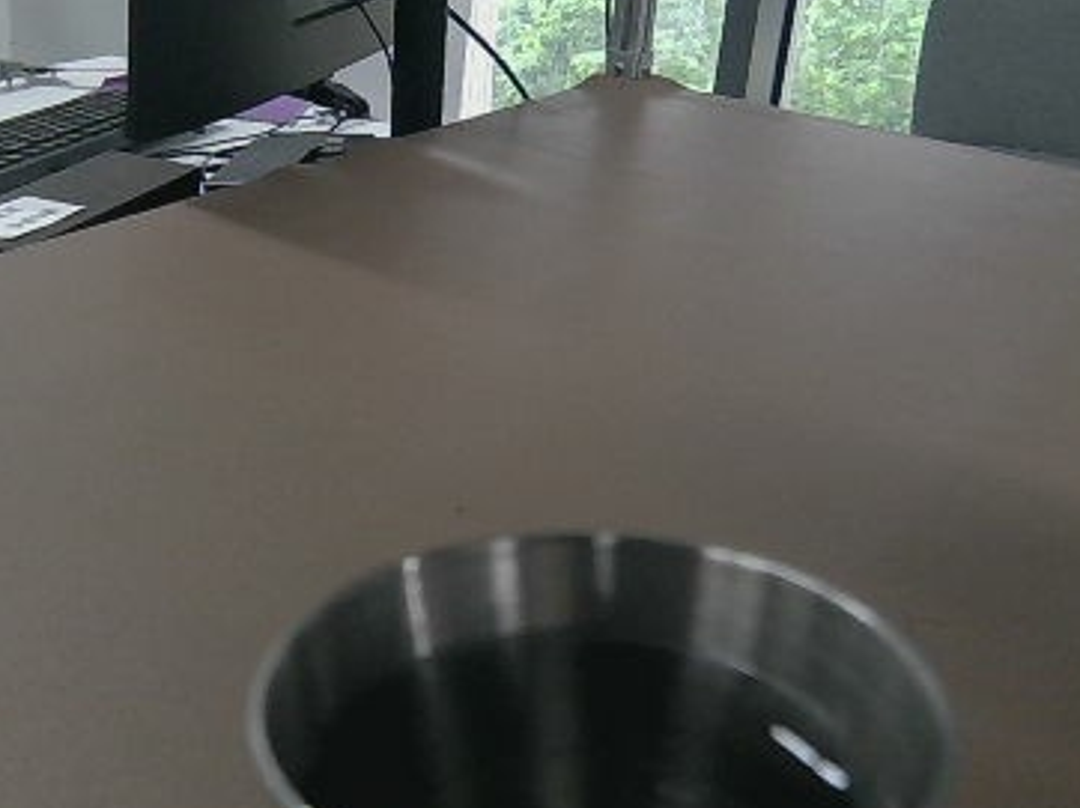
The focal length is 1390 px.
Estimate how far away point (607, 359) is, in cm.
68.8
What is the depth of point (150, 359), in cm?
64.7
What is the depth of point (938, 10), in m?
2.145
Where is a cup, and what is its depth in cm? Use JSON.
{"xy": [595, 788], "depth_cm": 11.5}
